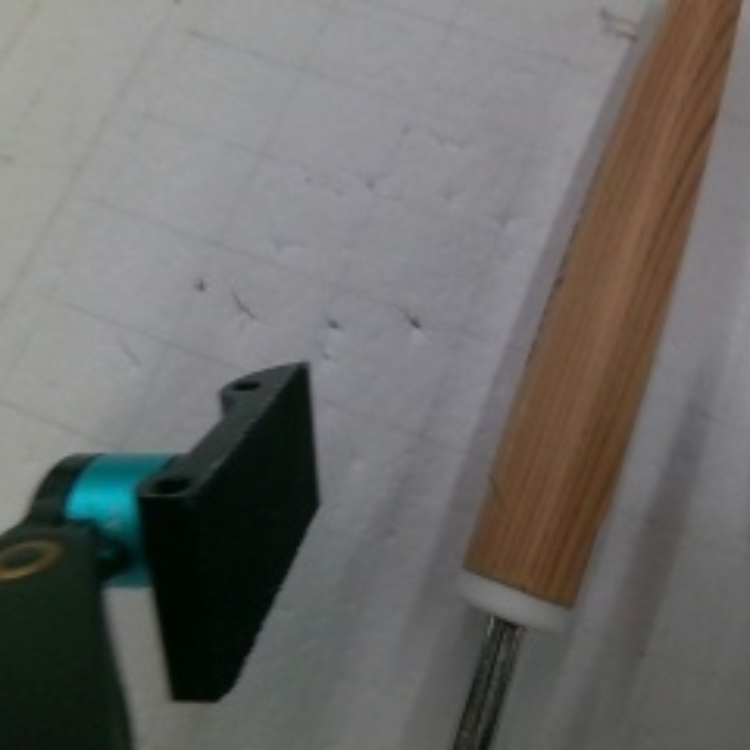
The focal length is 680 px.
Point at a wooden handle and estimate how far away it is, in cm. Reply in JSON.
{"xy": [592, 360], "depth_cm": 9.7}
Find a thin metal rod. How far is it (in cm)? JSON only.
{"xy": [495, 673], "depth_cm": 8.2}
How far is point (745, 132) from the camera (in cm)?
13.1
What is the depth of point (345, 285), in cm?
12.2
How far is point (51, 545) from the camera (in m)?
0.059
